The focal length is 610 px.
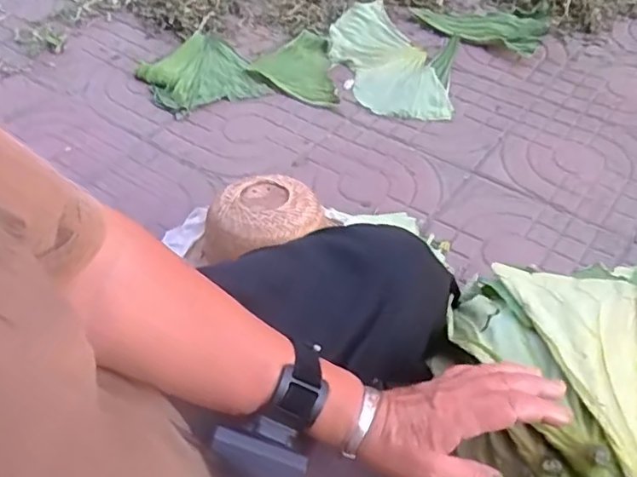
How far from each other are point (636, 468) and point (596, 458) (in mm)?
25

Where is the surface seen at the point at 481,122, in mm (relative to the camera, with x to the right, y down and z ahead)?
(345, -246, 1284)

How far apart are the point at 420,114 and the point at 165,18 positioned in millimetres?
694

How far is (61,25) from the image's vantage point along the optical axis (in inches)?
59.82

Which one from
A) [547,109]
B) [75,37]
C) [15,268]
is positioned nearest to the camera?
[15,268]

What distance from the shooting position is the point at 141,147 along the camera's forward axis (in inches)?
49.23

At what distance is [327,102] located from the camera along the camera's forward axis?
1.29m

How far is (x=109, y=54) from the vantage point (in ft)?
4.76

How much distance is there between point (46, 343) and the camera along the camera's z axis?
272 millimetres

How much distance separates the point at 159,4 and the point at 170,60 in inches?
9.22

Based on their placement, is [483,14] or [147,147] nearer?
[147,147]

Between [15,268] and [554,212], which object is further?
[554,212]

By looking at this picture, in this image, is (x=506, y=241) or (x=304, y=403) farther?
(x=506, y=241)

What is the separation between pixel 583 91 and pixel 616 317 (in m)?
0.90

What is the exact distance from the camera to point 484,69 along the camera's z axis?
55.58 inches

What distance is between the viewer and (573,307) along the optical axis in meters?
0.59

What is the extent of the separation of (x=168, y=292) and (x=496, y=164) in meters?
0.94

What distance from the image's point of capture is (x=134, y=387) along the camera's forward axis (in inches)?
15.83

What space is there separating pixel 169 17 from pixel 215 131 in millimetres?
441

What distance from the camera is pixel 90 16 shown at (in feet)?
5.12

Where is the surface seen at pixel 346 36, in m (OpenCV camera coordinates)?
(0.068, -0.487, 1.460)

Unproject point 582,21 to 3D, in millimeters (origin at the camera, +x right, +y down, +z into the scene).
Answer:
(654, -537, 1501)

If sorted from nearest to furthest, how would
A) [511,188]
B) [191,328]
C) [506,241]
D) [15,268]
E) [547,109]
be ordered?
1. [15,268]
2. [191,328]
3. [506,241]
4. [511,188]
5. [547,109]
